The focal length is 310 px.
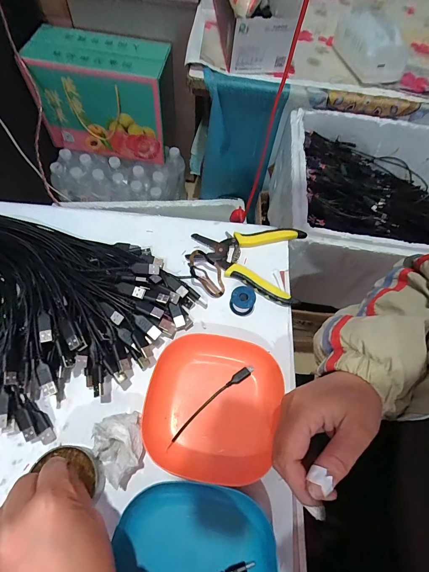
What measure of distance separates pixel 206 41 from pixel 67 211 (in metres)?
0.475

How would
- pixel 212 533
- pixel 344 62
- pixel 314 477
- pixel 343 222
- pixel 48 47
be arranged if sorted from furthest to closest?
pixel 48 47 → pixel 344 62 → pixel 343 222 → pixel 212 533 → pixel 314 477

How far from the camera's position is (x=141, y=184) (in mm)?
844

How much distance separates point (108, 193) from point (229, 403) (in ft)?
2.470

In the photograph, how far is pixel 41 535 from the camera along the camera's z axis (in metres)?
0.196

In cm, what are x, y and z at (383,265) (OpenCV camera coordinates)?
(27.7, -3.4, 50.7)

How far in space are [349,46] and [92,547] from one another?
33.28 inches

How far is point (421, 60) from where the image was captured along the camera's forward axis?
65.6cm

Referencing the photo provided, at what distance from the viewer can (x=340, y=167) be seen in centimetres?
58.0

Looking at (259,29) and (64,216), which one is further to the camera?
(259,29)

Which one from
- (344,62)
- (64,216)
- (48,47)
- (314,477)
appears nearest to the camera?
(314,477)

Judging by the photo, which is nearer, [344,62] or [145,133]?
[344,62]

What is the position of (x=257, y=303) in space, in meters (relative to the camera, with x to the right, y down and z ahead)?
(0.056, 0.023, 0.403)

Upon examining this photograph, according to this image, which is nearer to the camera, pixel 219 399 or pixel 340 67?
pixel 219 399

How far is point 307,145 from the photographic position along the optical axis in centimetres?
62.7

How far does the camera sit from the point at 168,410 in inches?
13.20

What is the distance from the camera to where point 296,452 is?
233mm

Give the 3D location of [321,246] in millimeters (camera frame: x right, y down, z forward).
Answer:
(169, -63, 490)

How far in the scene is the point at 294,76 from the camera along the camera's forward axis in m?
0.608

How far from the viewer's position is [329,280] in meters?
0.573

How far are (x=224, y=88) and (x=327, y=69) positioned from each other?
22.6cm

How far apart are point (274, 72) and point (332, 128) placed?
15.7 centimetres

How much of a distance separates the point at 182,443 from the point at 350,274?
15.83 inches
